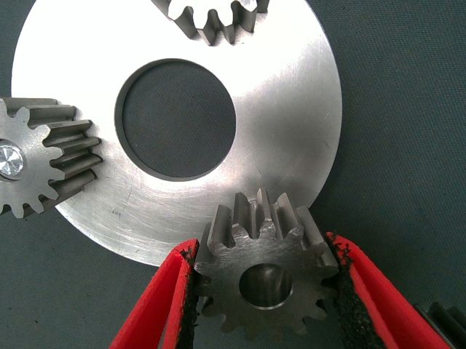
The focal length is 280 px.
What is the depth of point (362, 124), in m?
0.123
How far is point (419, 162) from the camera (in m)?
0.127
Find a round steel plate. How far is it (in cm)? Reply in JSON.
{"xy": [292, 108], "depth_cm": 11.4}
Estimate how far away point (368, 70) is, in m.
0.117
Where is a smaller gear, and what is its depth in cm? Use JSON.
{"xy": [265, 283], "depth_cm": 8.3}
